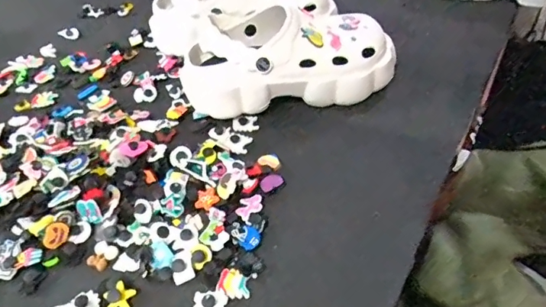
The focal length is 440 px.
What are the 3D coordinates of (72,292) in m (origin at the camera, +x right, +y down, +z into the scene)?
(-0.176, 0.122, 0.380)

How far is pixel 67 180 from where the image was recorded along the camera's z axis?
457 millimetres

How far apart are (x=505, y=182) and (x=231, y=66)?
0.50 metres

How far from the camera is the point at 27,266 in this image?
398mm

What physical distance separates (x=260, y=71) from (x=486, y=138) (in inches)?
31.62

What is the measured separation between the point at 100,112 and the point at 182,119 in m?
0.11

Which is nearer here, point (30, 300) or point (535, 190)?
point (30, 300)

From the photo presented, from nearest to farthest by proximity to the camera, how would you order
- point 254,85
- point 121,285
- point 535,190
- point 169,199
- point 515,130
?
point 121,285, point 169,199, point 254,85, point 535,190, point 515,130

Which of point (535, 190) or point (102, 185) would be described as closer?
point (102, 185)

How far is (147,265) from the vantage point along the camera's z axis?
38.8 centimetres

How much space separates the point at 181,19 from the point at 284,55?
21.0 centimetres

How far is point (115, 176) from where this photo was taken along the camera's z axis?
1.522ft

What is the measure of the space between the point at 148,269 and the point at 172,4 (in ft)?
1.31

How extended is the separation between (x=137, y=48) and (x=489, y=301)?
23.86 inches

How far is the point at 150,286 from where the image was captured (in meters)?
0.38

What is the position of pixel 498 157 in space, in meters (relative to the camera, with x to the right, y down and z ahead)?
(0.371, 0.007, 0.744)

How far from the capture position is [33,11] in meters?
1.01

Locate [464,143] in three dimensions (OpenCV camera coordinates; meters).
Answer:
(0.224, -0.012, 0.528)

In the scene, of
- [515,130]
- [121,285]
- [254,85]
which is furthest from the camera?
[515,130]

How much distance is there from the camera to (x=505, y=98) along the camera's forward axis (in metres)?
0.98

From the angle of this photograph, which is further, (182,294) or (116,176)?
(116,176)

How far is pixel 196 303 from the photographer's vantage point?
36.3cm

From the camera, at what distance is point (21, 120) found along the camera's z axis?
1.869 feet
